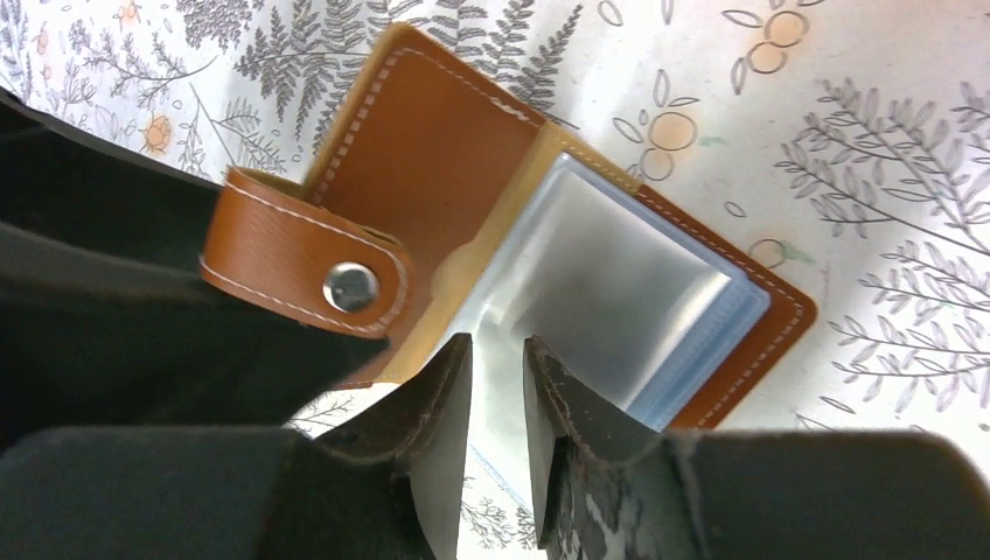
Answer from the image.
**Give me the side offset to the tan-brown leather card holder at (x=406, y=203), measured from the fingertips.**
2.2 centimetres left

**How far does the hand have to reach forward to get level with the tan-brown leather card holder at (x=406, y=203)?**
1.2 centimetres

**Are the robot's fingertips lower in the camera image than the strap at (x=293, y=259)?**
yes

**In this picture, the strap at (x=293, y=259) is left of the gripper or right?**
left

